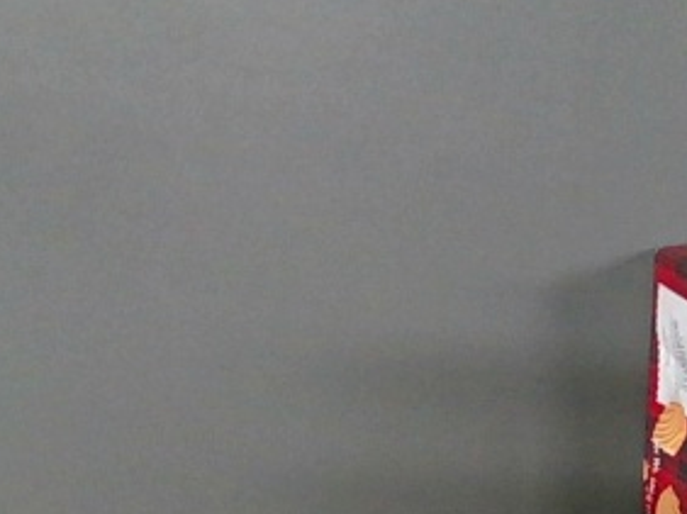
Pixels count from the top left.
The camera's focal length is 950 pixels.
What's the depth of the spot at x=578, y=356 in this frame?

56.6 centimeters

Report the depth value at the spot at x=405, y=123.

54.8 centimeters

Between the spot at x=132, y=79 and the spot at x=313, y=40, what's the distance?

10.5 centimeters

Looking at this photo, what's the depth of the spot at x=93, y=295?

56.9 centimeters

Depth estimate for the spot at x=503, y=412, please.

57.3 centimeters

Taking depth into account, what's the distance between the spot at x=93, y=295 and the spot at x=483, y=327?

23.5 centimeters

Estimate the distance between the camera and the spot at x=132, y=79.

54.9 centimeters

